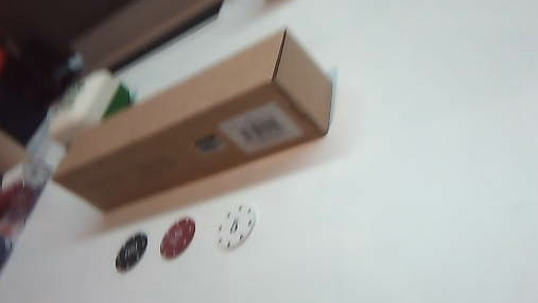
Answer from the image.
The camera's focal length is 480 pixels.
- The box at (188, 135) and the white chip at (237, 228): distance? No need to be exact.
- Just about 91mm.
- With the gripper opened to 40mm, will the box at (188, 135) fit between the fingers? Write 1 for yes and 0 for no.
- 0
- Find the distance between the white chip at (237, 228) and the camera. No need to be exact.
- 372mm.
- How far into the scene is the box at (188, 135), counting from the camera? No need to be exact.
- The box at (188, 135) sits about 401mm away.
